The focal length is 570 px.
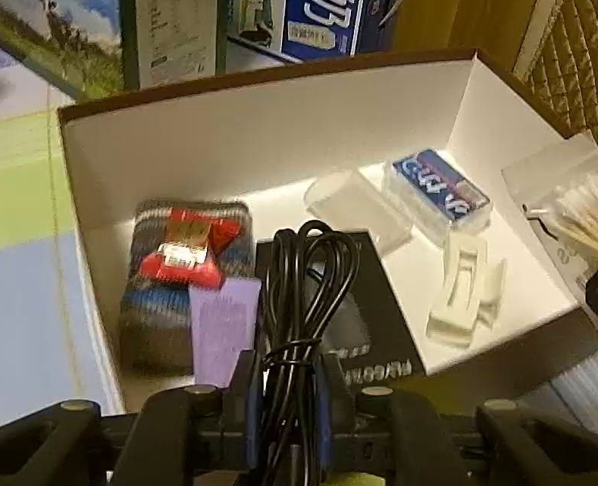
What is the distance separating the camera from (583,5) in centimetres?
74.4

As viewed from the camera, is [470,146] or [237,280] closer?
[237,280]

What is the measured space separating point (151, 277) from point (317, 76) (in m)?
0.187

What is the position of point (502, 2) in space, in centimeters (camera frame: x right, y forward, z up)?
(34.9, 86.1, 40.8)

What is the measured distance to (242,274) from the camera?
0.375 m

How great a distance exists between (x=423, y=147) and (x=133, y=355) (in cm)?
32.4

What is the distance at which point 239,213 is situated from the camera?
0.423 metres

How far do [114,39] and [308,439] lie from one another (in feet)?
1.305

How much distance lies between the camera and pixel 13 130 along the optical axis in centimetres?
49.7

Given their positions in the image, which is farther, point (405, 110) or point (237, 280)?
point (405, 110)

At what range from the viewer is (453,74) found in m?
0.460

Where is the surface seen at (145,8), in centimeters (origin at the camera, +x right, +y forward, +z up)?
(-12.6, 42.7, 19.2)

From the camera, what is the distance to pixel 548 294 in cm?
42.7

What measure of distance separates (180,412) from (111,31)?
16.31 inches

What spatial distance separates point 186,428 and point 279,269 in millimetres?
86

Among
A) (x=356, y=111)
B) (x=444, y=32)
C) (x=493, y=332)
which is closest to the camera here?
(x=493, y=332)

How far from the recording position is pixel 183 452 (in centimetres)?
7.9

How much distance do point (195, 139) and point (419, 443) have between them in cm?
34.5

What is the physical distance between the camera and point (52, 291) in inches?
15.08

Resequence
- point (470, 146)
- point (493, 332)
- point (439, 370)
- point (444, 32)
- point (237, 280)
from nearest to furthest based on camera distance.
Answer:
1. point (439, 370)
2. point (237, 280)
3. point (493, 332)
4. point (470, 146)
5. point (444, 32)

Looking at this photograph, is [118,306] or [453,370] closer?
[453,370]

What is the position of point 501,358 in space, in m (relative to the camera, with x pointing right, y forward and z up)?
(0.101, 0.265, -0.058)

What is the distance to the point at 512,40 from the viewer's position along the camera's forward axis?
943 mm
